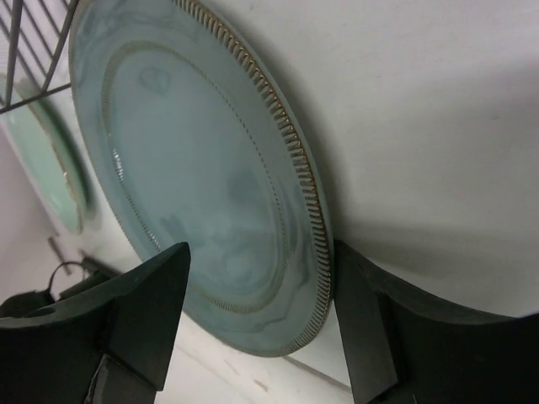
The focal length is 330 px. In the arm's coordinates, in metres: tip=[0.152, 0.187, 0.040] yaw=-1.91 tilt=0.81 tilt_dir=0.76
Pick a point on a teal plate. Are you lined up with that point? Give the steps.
Teal plate: at (200, 157)
Going straight down, the gripper lands at: (273, 237)
Error right in the image ~ -0.049 m
Error up in the image ~ 0.026 m
Image right, in the arm's axes = (cos(yaw), sin(yaw)) = (cos(-1.91), sin(-1.91)) = (-0.333, -0.943)
Image up, in the arm's axes = (-sin(yaw), cos(yaw)) = (0.943, -0.333)
Move = error right * image right + error up * image up = -0.049 * (-0.333, -0.943) + 0.026 * (0.943, -0.333) = (0.041, 0.038) m
Target = tip + move = (0.152, 0.187) + (0.041, 0.038) = (0.193, 0.225) m
Distance to move = sqrt(0.041**2 + 0.038**2) = 0.056 m
Lined up (within 0.02 m)? 0.056 >= 0.02, so no
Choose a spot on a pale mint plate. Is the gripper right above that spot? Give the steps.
Pale mint plate: at (38, 140)
Going straight down, the gripper lands at: (273, 237)
Error right in the image ~ -0.396 m
Error up in the image ~ -0.047 m, ignoring height (the point only appears above the landing spot because of the viewpoint)
Image right, in the arm's axes = (cos(yaw), sin(yaw)) = (cos(-1.91), sin(-1.91)) = (-0.333, -0.943)
Image up, in the arm's axes = (-sin(yaw), cos(yaw)) = (0.943, -0.333)
Move = error right * image right + error up * image up = -0.396 * (-0.333, -0.943) + (-0.047) * (0.943, -0.333) = (0.088, 0.389) m
Target = tip + move = (0.152, 0.187) + (0.088, 0.389) = (0.240, 0.576) m
Distance to move = sqrt(0.088**2 + 0.389**2) = 0.399 m
Lined up (within 0.02 m)? 0.399 >= 0.02, so no
